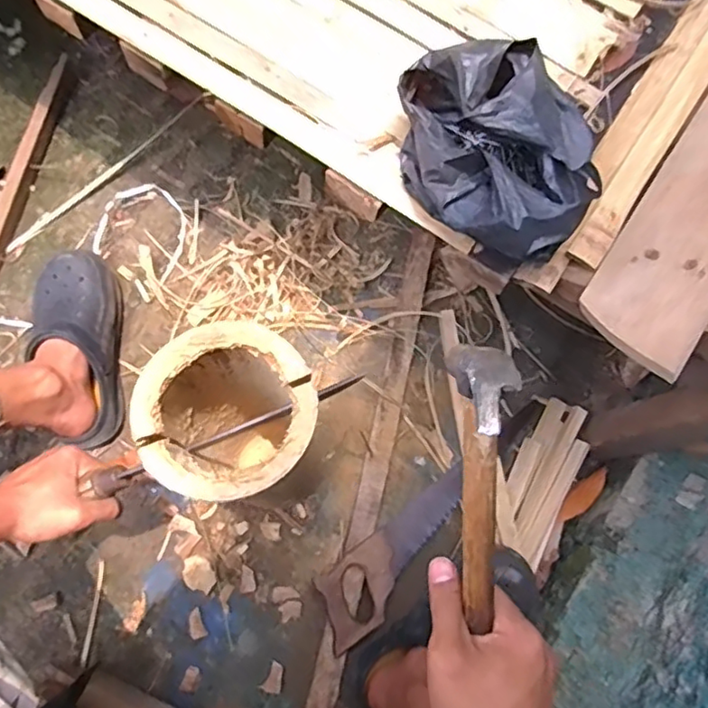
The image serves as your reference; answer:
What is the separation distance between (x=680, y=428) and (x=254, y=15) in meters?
0.642

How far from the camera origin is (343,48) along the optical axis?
25.28 inches

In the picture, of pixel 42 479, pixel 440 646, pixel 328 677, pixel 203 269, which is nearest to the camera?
pixel 440 646

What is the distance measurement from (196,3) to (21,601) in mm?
767

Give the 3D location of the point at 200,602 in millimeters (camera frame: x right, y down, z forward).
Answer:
(-207, 335, 789)

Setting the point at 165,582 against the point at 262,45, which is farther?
the point at 165,582

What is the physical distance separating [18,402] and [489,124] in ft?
1.924

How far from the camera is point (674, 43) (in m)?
0.674

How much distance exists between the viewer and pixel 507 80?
538 millimetres

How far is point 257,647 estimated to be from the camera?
781 millimetres

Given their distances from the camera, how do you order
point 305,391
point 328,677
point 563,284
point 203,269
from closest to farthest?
point 305,391
point 563,284
point 328,677
point 203,269

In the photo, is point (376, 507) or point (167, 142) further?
point (167, 142)

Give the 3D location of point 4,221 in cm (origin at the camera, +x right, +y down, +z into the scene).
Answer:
(-53.0, -20.0, 90.6)

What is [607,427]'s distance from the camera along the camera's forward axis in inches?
32.44

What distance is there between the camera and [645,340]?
51.8 cm

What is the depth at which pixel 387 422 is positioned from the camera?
33.31 inches

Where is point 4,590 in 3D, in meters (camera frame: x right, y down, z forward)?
(-0.472, 0.318, 0.782)

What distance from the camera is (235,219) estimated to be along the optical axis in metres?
0.953

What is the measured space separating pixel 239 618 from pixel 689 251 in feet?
2.219

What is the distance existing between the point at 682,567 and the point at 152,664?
2.202 feet

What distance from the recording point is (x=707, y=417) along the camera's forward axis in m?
0.637

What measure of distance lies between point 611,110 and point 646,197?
0.127 metres

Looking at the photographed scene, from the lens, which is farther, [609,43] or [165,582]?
[165,582]
